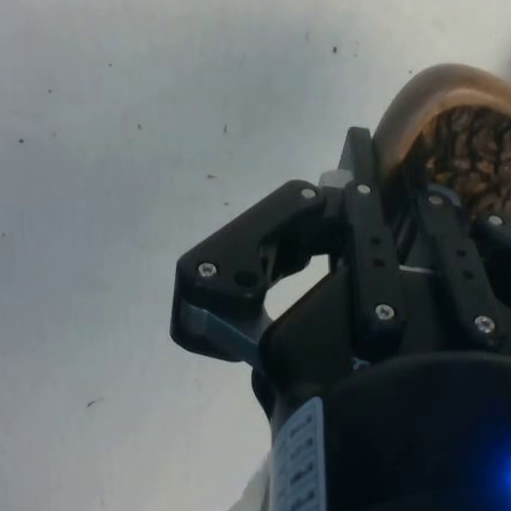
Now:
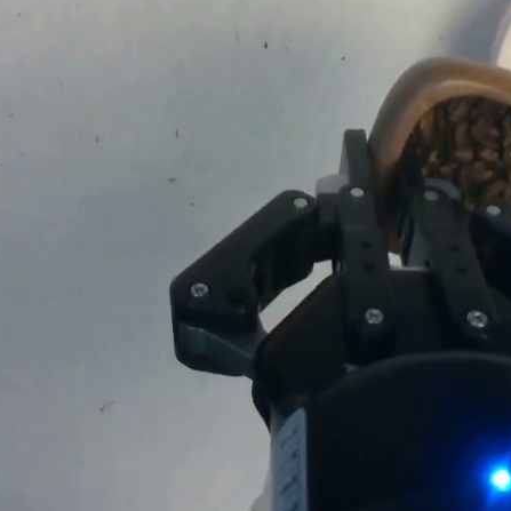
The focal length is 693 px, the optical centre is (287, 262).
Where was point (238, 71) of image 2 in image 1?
[301, 73]
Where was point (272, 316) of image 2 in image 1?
hidden
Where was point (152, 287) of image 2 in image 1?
[168, 285]
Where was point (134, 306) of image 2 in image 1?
[145, 303]
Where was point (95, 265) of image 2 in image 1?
[111, 257]
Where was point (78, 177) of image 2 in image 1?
[111, 164]
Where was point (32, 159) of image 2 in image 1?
[64, 140]
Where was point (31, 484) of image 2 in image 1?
out of view
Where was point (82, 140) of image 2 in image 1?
[123, 125]
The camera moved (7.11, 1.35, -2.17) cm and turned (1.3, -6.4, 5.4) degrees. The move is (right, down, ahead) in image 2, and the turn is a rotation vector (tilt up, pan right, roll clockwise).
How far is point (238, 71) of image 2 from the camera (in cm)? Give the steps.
Match in image 1: (301, 73)
Lens distortion: small
Without the rotation = (301, 73) rotated by (-1.3, 6.4, -5.4) degrees = (361, 84)
Shift in x = 361 − 238 = 123 px
Pixels from centre = 361 − 287 = 74 px
Depth = (focal length × move right − pixels from centre × move ahead) / shift = (693 × 7.11 − 74 × (-2.17)) / 123 = (4927.23 − (-160.58)) / 123 = 5087.81 / 123 = 41.4 cm
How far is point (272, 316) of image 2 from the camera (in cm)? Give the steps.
Match in image 1: hidden, so can't triangulate
Estimated depth ≈ 52.0 cm
